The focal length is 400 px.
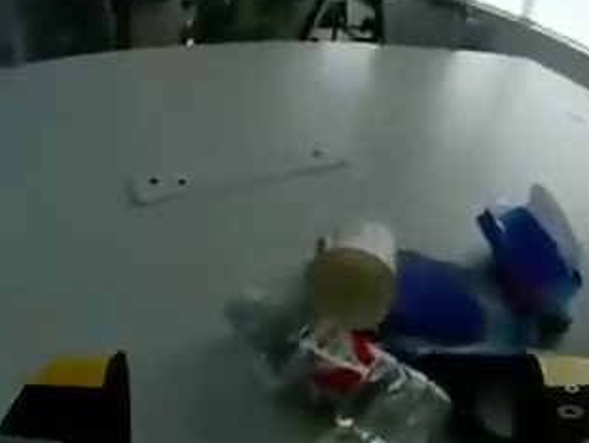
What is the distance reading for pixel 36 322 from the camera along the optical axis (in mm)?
301

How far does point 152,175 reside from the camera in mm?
478

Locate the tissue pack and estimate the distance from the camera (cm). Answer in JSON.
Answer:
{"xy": [531, 262], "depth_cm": 34.0}

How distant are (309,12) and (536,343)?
47.75 inches

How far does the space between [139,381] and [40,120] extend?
50.7cm

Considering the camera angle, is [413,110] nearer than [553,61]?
Yes

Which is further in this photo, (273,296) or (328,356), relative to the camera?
(273,296)

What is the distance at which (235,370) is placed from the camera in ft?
0.980

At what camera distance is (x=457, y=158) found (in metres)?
0.567

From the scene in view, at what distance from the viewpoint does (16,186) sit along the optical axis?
0.434m

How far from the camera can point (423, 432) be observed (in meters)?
0.251

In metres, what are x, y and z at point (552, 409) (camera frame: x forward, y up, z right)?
(0.061, -0.039, 0.048)

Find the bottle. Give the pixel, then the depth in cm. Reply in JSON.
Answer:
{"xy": [356, 385], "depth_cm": 24.9}

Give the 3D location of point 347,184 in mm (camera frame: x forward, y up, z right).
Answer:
(493, 45, 65)

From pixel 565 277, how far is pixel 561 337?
0.066 metres

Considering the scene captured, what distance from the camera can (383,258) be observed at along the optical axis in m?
0.285

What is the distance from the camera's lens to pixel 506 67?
102.5 cm

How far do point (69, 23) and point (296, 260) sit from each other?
1002mm

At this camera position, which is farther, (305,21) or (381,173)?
(305,21)

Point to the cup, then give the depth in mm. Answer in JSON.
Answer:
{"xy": [351, 271], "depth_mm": 291}
